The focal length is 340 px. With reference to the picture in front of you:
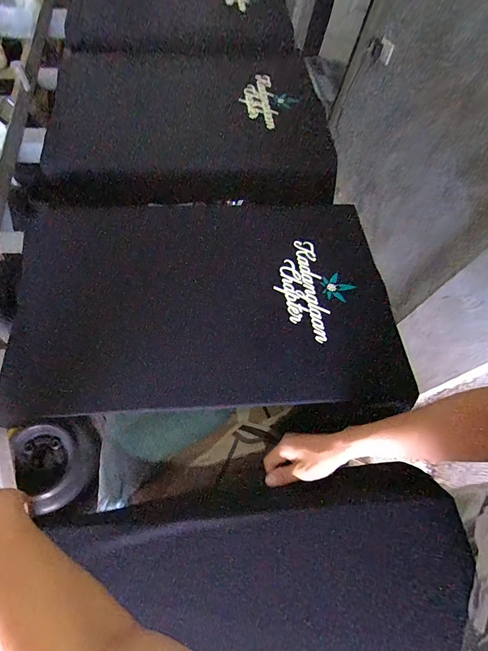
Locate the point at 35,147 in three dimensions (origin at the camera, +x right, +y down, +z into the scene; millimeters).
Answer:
(-473, -390, 728)

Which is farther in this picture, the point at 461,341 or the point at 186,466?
the point at 461,341

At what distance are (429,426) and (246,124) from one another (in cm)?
79.9

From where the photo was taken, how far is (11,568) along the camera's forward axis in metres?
0.27

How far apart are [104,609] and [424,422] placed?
43.6 centimetres

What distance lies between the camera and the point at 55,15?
0.99m

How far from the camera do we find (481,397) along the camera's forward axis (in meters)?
0.47

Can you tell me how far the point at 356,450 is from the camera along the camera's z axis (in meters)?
0.48

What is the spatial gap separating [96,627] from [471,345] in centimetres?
132.0

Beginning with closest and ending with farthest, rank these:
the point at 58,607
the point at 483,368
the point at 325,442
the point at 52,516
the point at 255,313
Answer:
the point at 58,607 → the point at 325,442 → the point at 255,313 → the point at 52,516 → the point at 483,368

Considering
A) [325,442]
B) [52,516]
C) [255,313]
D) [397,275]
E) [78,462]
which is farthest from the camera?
[397,275]

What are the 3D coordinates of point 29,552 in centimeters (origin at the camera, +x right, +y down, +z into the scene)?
(-20.6, 22.0, 28.2)

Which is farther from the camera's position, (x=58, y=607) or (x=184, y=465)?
(x=184, y=465)

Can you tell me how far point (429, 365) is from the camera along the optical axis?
139.6 centimetres

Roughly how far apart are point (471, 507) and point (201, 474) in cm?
46.3

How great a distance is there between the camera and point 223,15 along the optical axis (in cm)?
118.2

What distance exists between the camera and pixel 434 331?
1.34m

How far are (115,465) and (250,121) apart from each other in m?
0.87

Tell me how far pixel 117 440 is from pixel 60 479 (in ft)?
1.07

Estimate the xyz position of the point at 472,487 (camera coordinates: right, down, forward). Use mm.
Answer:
(385, 287, 612)

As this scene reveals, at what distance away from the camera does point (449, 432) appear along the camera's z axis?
471 mm

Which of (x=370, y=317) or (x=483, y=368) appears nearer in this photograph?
(x=370, y=317)

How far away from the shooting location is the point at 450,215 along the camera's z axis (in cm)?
141.5
